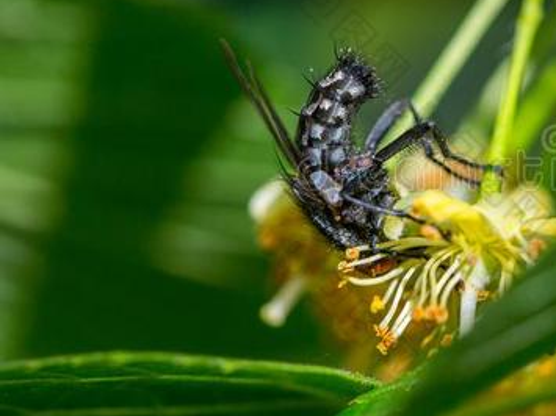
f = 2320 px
Q: How far is the surface at (226,265) from where the picture was taken?
A) 3.3 cm
B) 6.9 cm
C) 14.6 cm
D) 1.6 cm
A: C
Q: Of the black fly at (339,160) and the surface at (194,202), which is a longer way from the camera?
A) the black fly at (339,160)
B) the surface at (194,202)
A: B
Q: Find the depth of the surface at (21,312).
A) 14.4 cm
B) 6.9 cm
C) 4.7 cm
D) 9.9 cm
A: A
Q: i need the depth for the surface at (334,144)
A) 11.3 cm
B) 16.8 cm
C) 5.2 cm
D) 7.7 cm
A: A
Q: What distance is there between the surface at (21,312) and the black fly at (339,160)?
A) 1.7 cm
B) 3.9 cm
C) 5.9 cm
D) 2.6 cm
A: B
Q: What distance is there between the surface at (226,265) and the surface at (334,144)?
A) 3.4 cm
B) 2.2 cm
C) 5.3 cm
D) 1.4 cm
A: A
